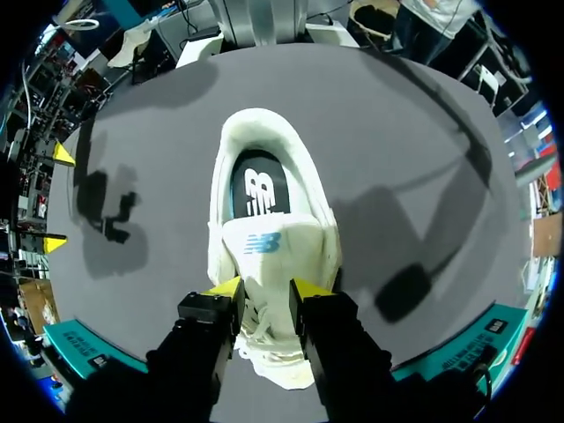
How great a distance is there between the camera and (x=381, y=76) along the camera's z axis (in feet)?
0.793

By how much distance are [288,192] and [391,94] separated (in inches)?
10.77

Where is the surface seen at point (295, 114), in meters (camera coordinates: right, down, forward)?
(0.029, -0.137, 0.239)

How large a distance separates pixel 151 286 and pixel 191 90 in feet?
1.112

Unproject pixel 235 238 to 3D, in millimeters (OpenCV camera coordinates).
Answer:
(-28, 19, 127)

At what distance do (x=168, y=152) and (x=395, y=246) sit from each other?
351mm

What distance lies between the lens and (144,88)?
11.10 inches

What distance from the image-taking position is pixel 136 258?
0.227 metres

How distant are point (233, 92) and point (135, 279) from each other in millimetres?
341

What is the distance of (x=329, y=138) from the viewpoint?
0.230 metres

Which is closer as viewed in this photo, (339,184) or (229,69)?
(339,184)

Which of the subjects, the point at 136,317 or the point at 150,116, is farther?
the point at 150,116

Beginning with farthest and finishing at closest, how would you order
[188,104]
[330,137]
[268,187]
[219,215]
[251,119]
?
[188,104]
[330,137]
[268,187]
[219,215]
[251,119]

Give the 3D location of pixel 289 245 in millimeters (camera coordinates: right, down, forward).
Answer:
(10, 23, 125)

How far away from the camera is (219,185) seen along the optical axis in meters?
0.146

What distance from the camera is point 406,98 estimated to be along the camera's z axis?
9.14 inches

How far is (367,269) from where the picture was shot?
203 millimetres

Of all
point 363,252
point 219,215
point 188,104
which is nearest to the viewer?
point 219,215

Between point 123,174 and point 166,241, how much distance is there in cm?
16.6

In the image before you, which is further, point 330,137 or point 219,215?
point 330,137

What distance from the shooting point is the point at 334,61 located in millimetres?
252

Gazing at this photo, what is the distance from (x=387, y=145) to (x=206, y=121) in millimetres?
271

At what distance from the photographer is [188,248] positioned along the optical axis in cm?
22.3
